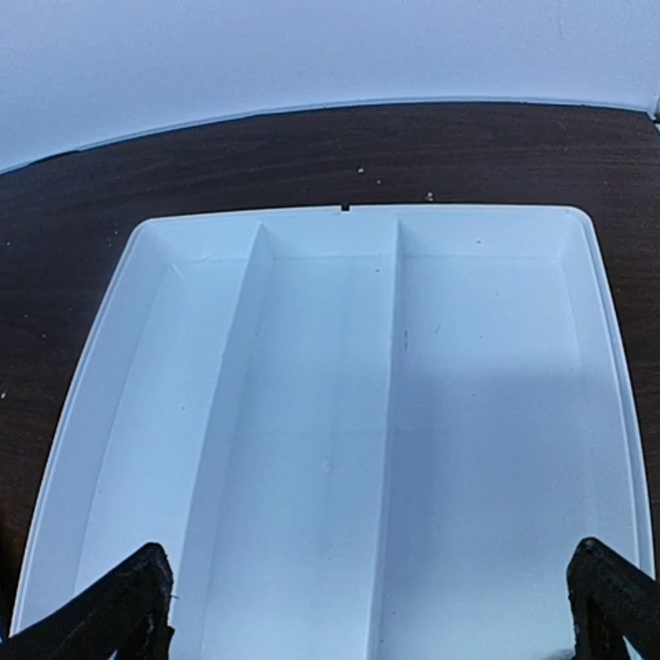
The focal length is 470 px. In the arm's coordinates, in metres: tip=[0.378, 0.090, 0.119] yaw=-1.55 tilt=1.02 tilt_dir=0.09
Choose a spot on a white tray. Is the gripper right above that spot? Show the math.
White tray: at (362, 413)
Where the gripper would land: (400, 592)
Error right in the picture: about -0.015 m
Error up in the picture: about 0.087 m
Picture right, in the arm's axes = (cos(yaw), sin(yaw)) = (cos(-1.55), sin(-1.55)) = (0.021, -1.000)
Picture up, in the arm's axes = (-sin(yaw), cos(yaw)) = (1.000, 0.021)
Move = error right * picture right + error up * picture up = -0.015 * (0.021, -1.000) + 0.087 * (1.000, 0.021) = (0.087, 0.017) m
New position = tip + move = (0.378, 0.090) + (0.087, 0.017) = (0.465, 0.107) m
Length of the move = sqrt(0.087^2 + 0.017^2) = 0.089 m
Lined up (within 0.02 m)? 0.089 >= 0.02, so no
